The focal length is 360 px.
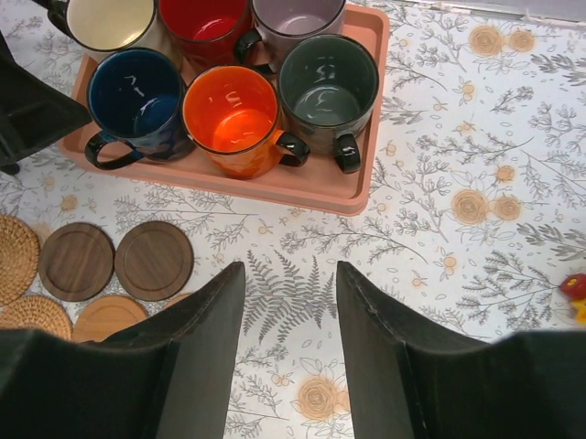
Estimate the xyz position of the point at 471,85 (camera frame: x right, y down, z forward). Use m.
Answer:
(0.207, -0.161, 0.415)

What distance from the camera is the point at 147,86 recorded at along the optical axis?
361 millimetres

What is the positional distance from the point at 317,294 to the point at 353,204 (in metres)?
0.106

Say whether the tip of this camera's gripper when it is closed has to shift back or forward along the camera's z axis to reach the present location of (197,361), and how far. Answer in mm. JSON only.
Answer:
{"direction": "back", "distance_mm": 73}

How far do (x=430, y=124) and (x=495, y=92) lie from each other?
0.086 m

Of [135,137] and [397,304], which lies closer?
[397,304]

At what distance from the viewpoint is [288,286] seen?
0.394 m

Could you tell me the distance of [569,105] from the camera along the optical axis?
405 mm

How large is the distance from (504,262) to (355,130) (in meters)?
0.221

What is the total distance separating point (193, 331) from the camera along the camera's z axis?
78 millimetres

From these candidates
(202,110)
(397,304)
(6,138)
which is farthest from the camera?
(202,110)

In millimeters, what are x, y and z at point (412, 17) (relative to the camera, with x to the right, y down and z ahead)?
(144, -249, 431)

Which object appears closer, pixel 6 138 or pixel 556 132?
pixel 6 138

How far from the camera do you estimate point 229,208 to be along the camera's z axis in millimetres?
410

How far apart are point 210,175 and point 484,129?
31.6 centimetres

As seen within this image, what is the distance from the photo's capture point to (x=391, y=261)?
392 millimetres

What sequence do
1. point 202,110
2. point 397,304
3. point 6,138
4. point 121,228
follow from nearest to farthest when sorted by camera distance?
point 397,304, point 6,138, point 202,110, point 121,228

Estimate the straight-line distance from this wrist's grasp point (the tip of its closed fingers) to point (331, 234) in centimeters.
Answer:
25.4

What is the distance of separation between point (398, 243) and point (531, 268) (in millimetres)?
143

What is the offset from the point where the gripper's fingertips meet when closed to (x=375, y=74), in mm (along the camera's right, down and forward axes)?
(73, -149, 162)

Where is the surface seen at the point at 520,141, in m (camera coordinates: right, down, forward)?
(0.257, -0.093, 0.403)

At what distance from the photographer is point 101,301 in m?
0.396

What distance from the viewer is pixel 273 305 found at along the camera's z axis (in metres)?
0.392

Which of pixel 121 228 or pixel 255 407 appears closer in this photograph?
pixel 255 407

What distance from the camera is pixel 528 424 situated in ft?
0.110

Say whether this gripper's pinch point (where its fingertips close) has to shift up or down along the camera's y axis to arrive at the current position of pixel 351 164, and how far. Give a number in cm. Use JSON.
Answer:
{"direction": "up", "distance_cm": 7.2}

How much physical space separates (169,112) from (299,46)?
0.152 metres
